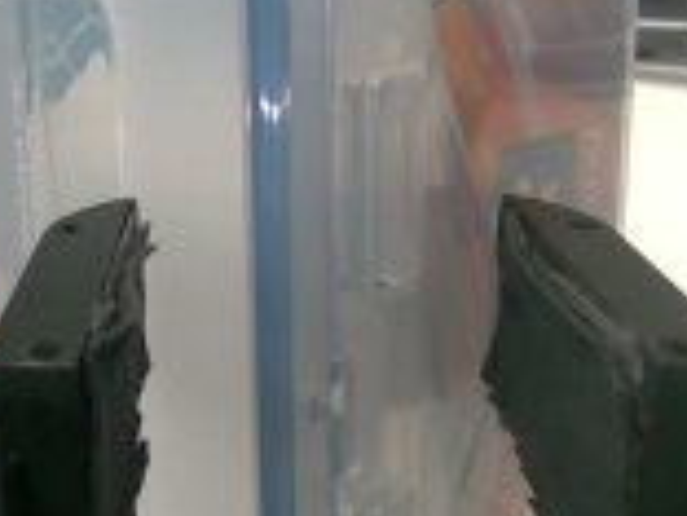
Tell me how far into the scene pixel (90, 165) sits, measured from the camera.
142 millimetres
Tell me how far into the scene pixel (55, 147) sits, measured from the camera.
155 millimetres
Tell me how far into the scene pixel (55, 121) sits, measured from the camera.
151 millimetres
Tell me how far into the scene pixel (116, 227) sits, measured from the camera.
96 millimetres
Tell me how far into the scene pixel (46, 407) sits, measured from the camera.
70 millimetres
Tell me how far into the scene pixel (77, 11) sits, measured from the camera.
131 millimetres
